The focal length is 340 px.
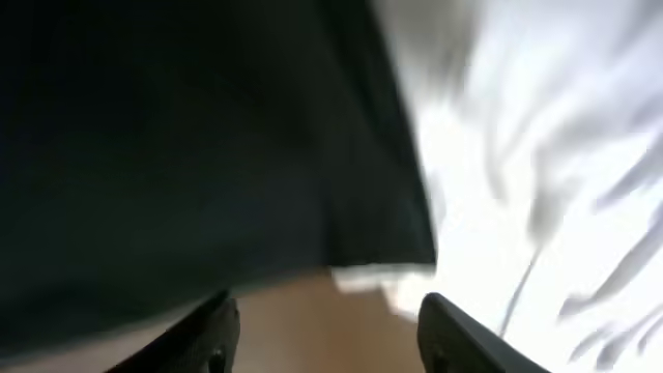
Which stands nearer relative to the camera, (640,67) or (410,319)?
(640,67)

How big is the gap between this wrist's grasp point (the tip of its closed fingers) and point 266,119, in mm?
71

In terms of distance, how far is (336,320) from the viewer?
0.665 ft

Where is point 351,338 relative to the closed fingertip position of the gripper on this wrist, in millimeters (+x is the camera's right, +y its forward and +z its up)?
(15, 118, -63)

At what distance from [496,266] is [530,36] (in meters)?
0.106

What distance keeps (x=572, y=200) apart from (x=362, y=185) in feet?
0.266

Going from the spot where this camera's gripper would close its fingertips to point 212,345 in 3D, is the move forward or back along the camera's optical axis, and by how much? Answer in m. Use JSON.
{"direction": "back", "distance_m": 0.019}

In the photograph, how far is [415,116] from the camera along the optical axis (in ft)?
0.415

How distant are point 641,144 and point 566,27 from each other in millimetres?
48

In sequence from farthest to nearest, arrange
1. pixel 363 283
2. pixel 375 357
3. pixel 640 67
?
pixel 375 357 → pixel 363 283 → pixel 640 67

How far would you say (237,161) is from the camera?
0.136m

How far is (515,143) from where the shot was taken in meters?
0.132

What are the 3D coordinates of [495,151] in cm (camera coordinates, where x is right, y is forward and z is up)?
(6.7, 13.4, 1.3)

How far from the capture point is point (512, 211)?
0.146m

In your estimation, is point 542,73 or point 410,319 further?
point 410,319

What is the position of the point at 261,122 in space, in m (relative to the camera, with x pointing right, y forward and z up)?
(-0.025, 0.127, 0.024)

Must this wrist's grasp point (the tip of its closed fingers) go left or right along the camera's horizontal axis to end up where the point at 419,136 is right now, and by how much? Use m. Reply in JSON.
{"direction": "right", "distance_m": 0.036}

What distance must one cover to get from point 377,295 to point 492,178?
91mm

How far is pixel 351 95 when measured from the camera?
12.1 centimetres

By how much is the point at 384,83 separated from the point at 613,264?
14.0cm

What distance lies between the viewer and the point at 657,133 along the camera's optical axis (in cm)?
11.0

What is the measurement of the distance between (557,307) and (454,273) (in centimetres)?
5.1

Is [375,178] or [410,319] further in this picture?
[410,319]

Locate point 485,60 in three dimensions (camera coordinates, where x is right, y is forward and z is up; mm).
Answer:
(54, 115, 43)

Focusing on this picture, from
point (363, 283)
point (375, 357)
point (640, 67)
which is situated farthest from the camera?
point (375, 357)

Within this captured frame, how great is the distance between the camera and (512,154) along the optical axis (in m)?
0.135

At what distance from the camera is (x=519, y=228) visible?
5.88 inches
